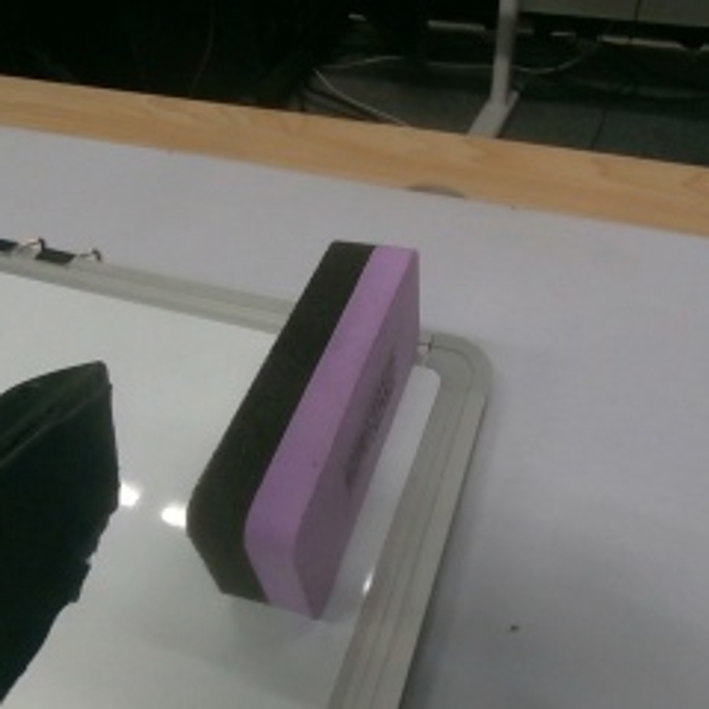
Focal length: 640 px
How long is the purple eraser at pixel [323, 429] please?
I'd guess 11 centimeters.

